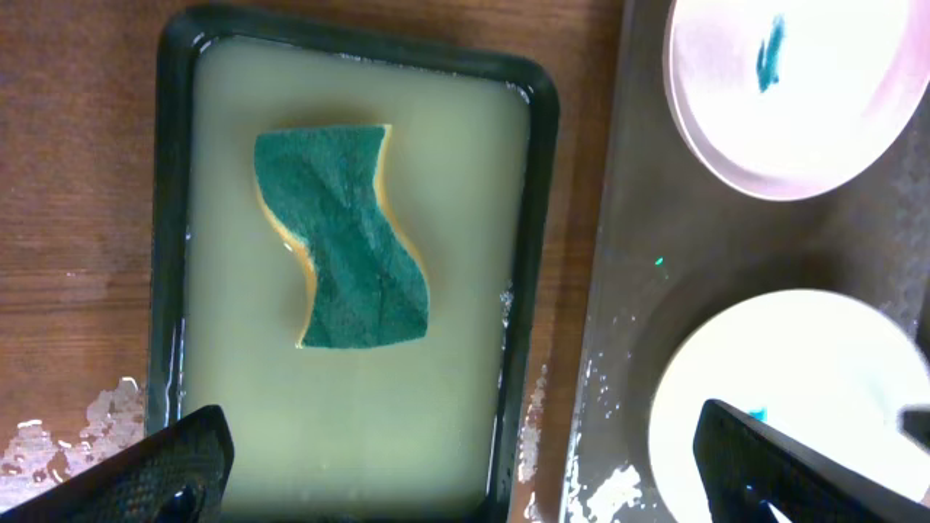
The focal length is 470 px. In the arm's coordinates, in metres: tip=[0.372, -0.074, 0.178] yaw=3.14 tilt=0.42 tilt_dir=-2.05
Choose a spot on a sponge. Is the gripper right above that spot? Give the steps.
Sponge: pixel (317, 164)
Going straight down, the gripper lands at: (405, 298)
Error right in the picture ≈ -0.044 m
Error up in the picture ≈ 0.070 m
Picture right, in the arm's axes = (cos(yaw), sin(yaw)) = (cos(3.14), sin(3.14)) = (-1.000, 0.002)
Picture up, in the arm's axes = (-sin(yaw), cos(yaw)) = (-0.002, -1.000)
Move = error right × picture right + error up × picture up = -0.044 × (-1.000, 0.002) + 0.070 × (-0.002, -1.000) = (0.044, -0.070) m
Target = tip + move = (0.372, -0.074) + (0.044, -0.070) = (0.416, -0.144) m
Length of the move = √(0.044² + (-0.070)²) = 0.083 m
Lined up (within 0.02 m)? 0.083 ≥ 0.02, so no
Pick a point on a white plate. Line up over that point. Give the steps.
White plate: pixel (799, 355)
Going straight down, the gripper lands at: (405, 298)
Error right in the picture ≈ 0.289 m
Error up in the picture ≈ -0.055 m
Picture right, in the arm's axes = (cos(yaw), sin(yaw)) = (cos(3.14), sin(3.14)) = (-1.000, 0.002)
Picture up, in the arm's axes = (-sin(yaw), cos(yaw)) = (-0.002, -1.000)
Move = error right × picture right + error up × picture up = 0.289 × (-1.000, 0.002) + (-0.055) × (-0.002, -1.000) = (-0.289, 0.056) m
Target = tip + move = (0.372, -0.074) + (-0.289, 0.056) = (0.083, -0.018) m
Length of the move = √((-0.289)² + 0.056²) = 0.294 m
Lined up to begin with (within 0.02 m)? 0.294 ≥ 0.02, so no
